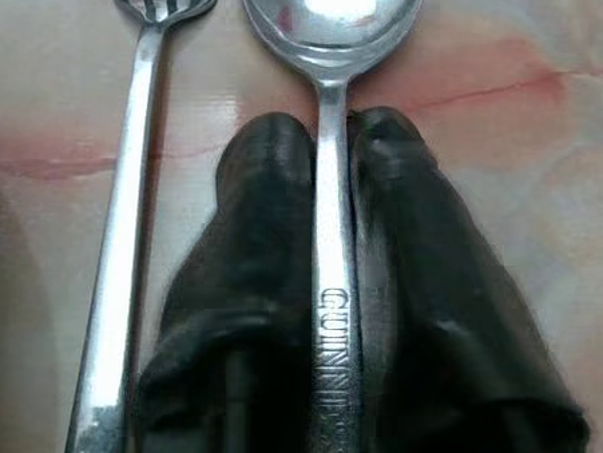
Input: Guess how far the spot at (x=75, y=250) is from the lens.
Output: about 9.0 cm
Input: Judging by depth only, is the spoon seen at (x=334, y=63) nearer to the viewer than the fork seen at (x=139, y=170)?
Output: no
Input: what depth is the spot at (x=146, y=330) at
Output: about 8.4 cm
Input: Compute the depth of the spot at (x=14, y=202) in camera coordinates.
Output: about 9.4 cm
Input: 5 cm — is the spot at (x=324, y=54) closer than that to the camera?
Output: no
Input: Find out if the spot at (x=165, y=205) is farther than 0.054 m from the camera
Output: yes
